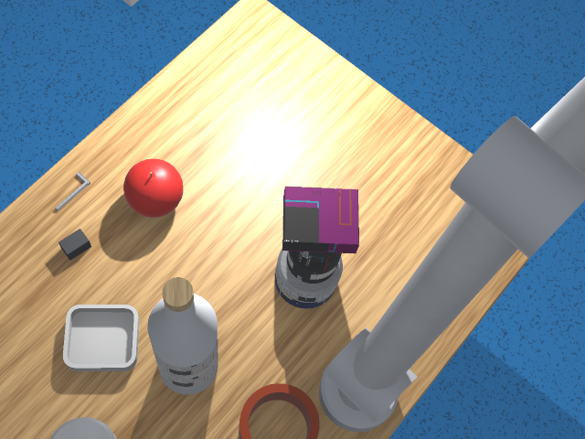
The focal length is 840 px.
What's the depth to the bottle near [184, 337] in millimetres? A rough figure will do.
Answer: 884
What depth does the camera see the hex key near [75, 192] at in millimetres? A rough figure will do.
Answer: 1172
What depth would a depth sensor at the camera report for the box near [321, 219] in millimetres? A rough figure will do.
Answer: 950
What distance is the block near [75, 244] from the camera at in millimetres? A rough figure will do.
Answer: 1123
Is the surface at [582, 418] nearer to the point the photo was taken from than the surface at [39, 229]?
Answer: no
